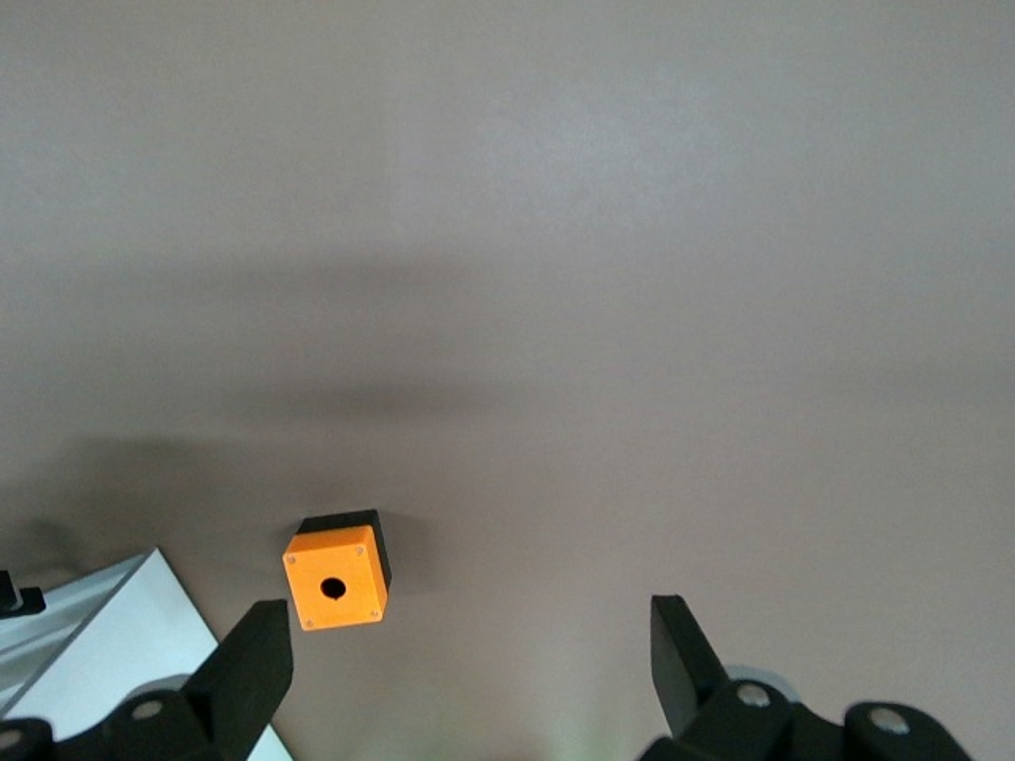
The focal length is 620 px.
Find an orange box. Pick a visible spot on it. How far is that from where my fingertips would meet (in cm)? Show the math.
Where the fingertips would meet: pixel (470, 606), depth ≈ 16.4 cm
Orange box: pixel (337, 558), depth ≈ 52.1 cm
Forward = object depth − fingertip depth = 52.1 − 16.4 = 35.7 cm
Right of the fingertips ≈ -13.8 cm
Down from the fingertips ≈ 9.0 cm
Total distance = √(forward² + right² + down²) = √(35.7² + (-13.8)² + 9.0²) = 39.3 cm
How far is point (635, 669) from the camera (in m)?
0.638
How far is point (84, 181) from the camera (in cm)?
48.6
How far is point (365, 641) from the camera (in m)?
0.616
